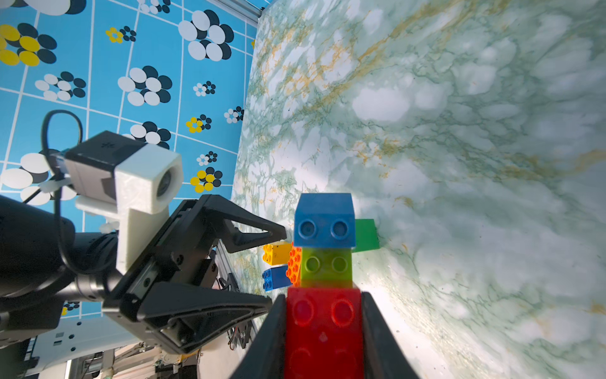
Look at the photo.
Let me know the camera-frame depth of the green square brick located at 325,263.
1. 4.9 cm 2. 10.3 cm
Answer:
2
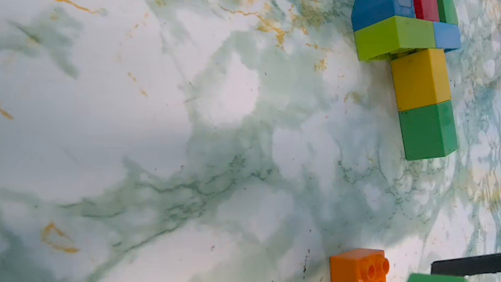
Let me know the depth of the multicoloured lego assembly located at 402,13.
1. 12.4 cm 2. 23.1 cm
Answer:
2
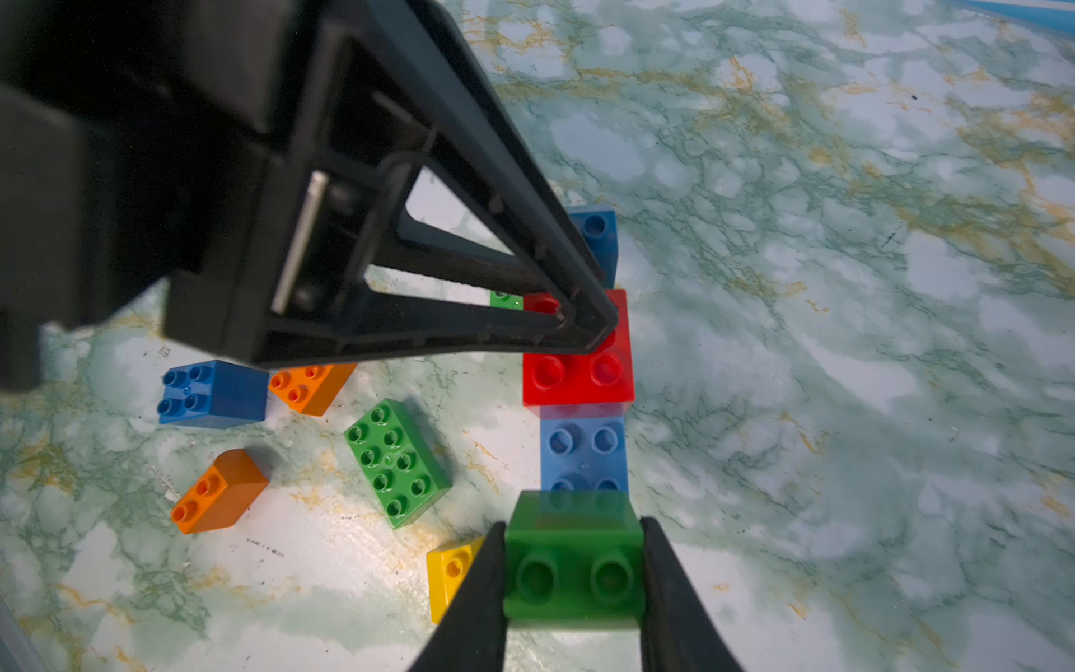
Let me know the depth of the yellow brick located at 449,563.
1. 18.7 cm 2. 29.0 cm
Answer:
1
